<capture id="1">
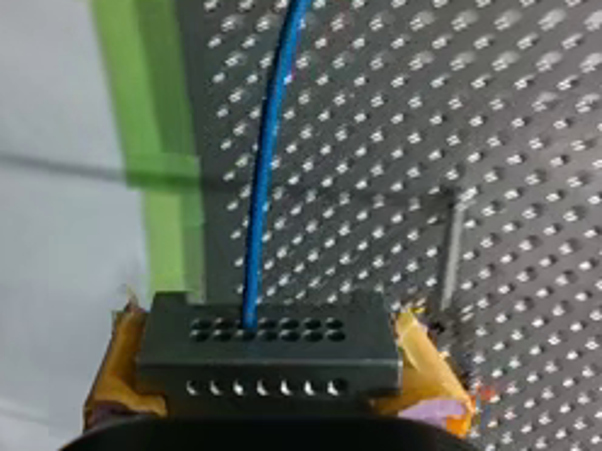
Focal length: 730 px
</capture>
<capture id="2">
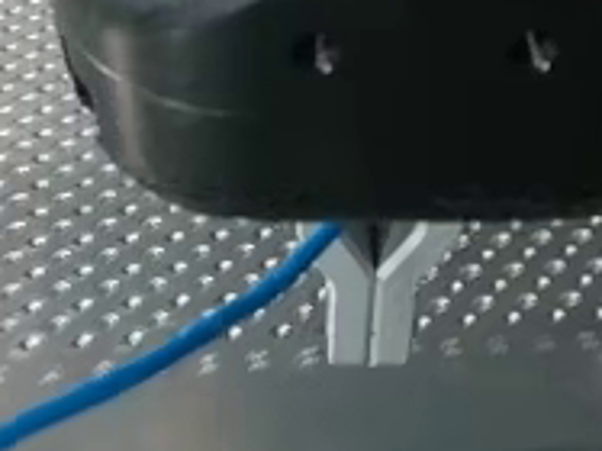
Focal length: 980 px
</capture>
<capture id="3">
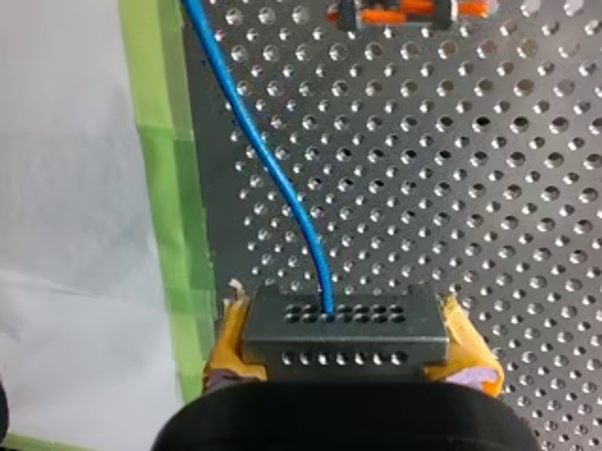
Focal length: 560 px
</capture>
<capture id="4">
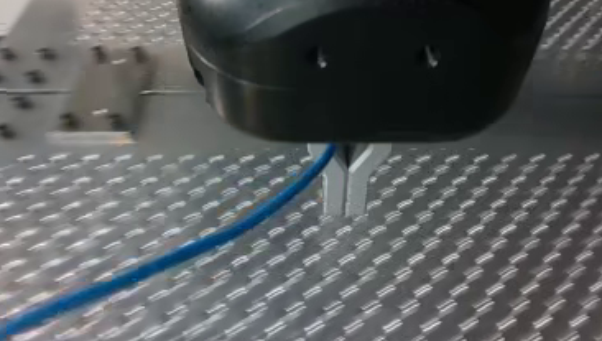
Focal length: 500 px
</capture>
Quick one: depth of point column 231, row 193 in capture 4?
0.312 metres or so.
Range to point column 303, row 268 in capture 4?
Close to 0.277 metres.
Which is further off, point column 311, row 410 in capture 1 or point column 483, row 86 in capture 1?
Point column 483, row 86 in capture 1.
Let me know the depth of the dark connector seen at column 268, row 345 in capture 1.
The camera is 0.115 metres from the dark connector seen at column 268, row 345 in capture 1.
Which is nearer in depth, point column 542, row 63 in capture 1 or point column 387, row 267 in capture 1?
Point column 542, row 63 in capture 1 is nearer the lens.
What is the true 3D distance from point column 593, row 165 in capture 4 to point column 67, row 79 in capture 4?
Estimated: 0.384 metres.
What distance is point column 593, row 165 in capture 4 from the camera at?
I'd say 0.344 metres.
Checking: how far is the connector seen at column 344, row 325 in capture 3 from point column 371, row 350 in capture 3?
Around 0.008 metres, point to point.
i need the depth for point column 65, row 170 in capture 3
Its depth is about 0.428 metres.
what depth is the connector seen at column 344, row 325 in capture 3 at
That's 0.114 metres.
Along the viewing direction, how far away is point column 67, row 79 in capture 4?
It's roughly 0.381 metres from the lens.
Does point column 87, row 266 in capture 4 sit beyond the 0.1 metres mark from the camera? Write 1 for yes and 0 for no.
1
